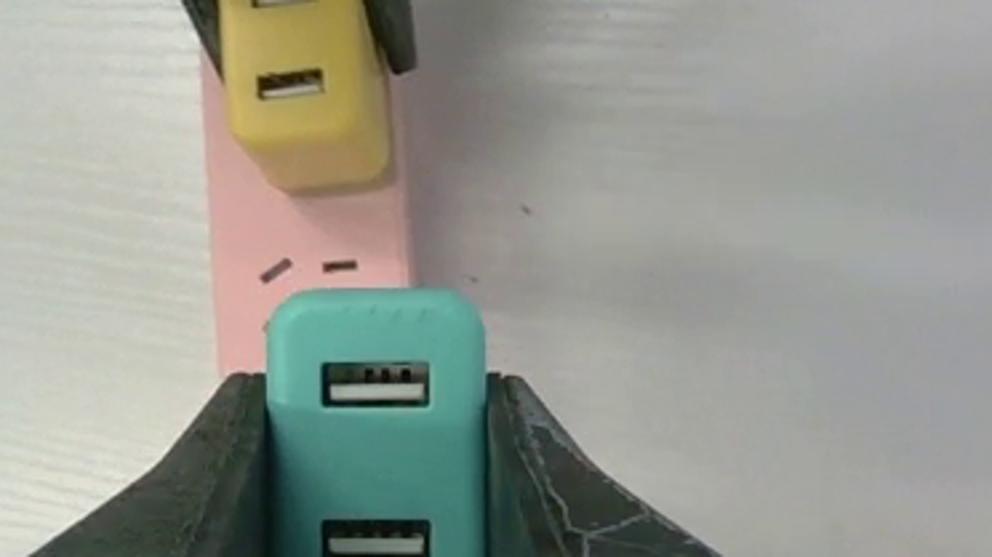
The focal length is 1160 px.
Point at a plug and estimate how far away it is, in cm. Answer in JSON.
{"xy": [308, 86], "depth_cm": 21.3}
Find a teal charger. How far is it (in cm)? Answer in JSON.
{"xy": [377, 347], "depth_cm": 13.1}
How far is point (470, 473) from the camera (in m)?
0.131
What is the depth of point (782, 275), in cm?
26.2
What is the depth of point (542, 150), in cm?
27.5
